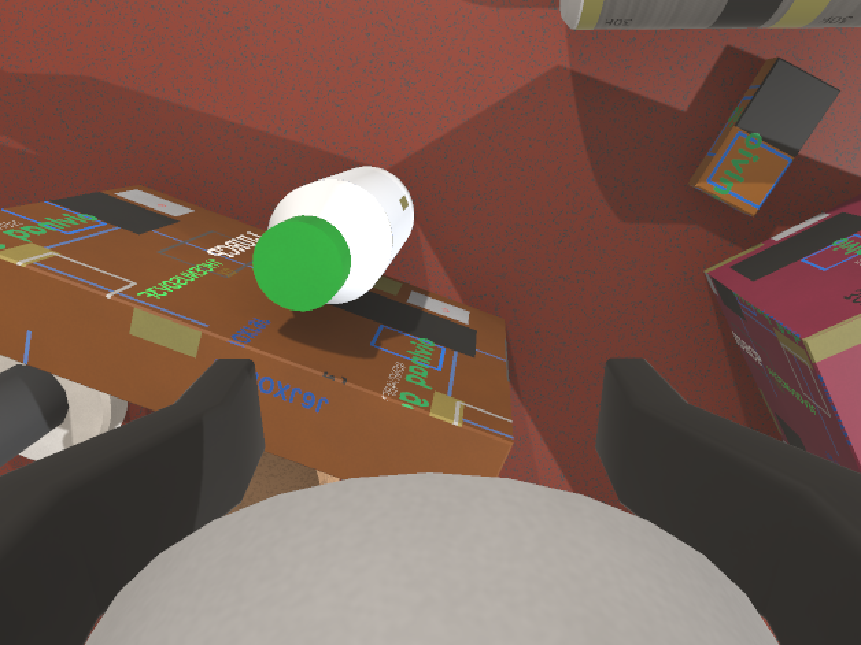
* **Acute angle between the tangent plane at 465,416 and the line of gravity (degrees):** 0°
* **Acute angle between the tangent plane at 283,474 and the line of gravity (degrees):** 4°
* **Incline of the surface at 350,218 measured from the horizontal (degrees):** 67°
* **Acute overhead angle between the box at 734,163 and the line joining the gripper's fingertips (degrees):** 64°
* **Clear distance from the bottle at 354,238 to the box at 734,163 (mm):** 133 mm
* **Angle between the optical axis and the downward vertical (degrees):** 19°
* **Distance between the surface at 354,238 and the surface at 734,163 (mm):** 182 mm
